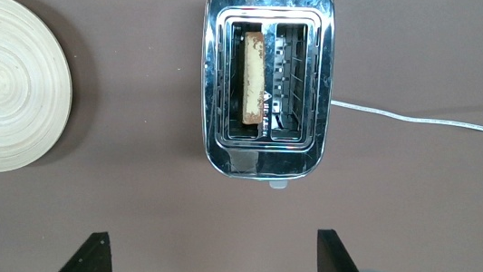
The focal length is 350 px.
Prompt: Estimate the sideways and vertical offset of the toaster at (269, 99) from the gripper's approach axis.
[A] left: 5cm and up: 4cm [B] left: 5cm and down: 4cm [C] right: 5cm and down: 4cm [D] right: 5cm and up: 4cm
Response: [D]

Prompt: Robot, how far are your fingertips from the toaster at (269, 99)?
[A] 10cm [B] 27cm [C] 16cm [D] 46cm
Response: [B]

